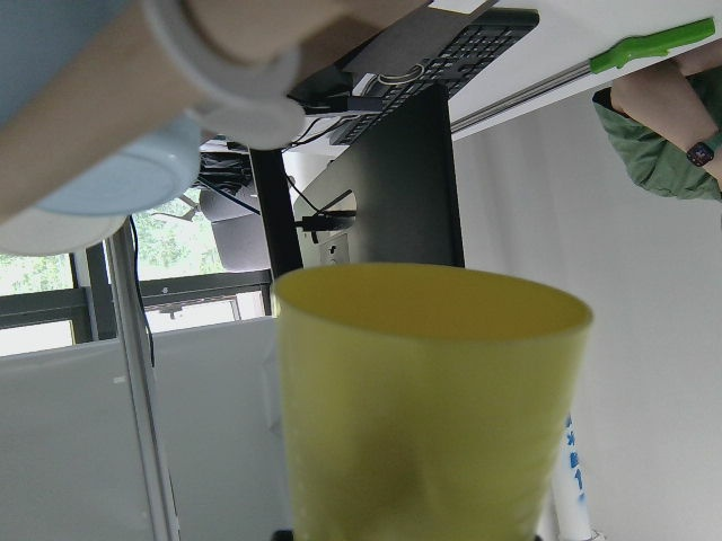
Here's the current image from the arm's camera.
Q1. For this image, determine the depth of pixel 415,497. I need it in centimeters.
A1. Pixel 415,497 sits about 12.8cm away.

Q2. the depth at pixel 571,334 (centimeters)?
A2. It's 17.3cm away.

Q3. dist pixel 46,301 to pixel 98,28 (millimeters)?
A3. 2138mm or so.

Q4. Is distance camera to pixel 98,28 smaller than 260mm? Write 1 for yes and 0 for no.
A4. 1

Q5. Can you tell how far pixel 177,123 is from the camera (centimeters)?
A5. Close to 14.2cm.

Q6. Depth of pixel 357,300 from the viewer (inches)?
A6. Around 8.3in.

